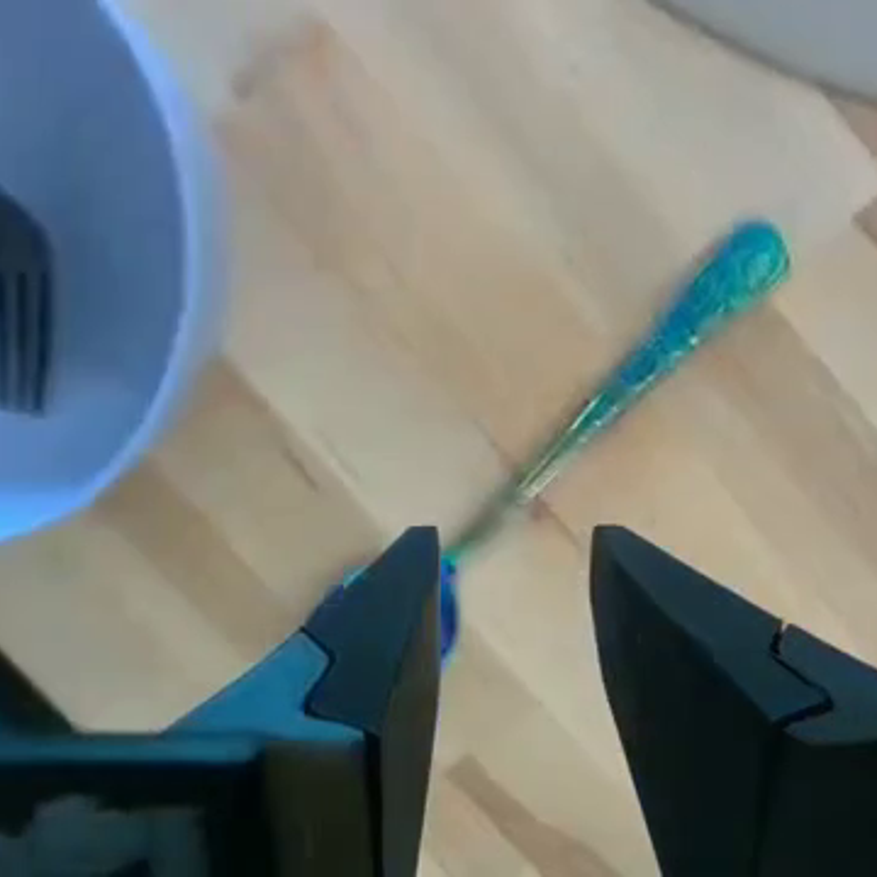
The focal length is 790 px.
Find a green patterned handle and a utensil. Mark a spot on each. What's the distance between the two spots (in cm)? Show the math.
Green patterned handle: pixel (744, 269), depth ≈ 22.0 cm
Utensil: pixel (3, 232), depth ≈ 22.2 cm
Difference in the image plane ≈ 20.8 cm
Depth difference = 22.2 - 22.0 = 0.2 cm
Distance = sqrt(difference in the image plane^2 + depth difference^2) = sqrt(20.8^2 + 0.2^2) = 20.8 cm
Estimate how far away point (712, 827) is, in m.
0.071
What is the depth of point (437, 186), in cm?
22.9
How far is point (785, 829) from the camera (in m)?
0.059
